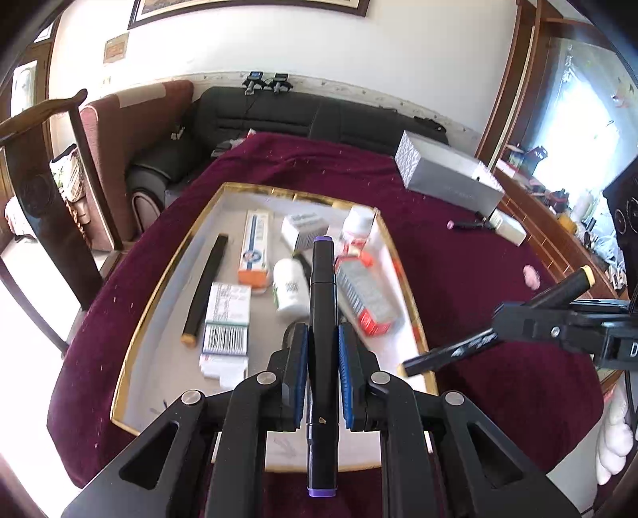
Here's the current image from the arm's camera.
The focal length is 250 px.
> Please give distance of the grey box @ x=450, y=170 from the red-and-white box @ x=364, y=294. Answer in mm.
452mm
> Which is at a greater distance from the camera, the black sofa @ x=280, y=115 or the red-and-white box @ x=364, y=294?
The black sofa
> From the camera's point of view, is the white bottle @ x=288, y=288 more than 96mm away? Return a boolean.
True
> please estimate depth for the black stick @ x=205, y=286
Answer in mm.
211mm
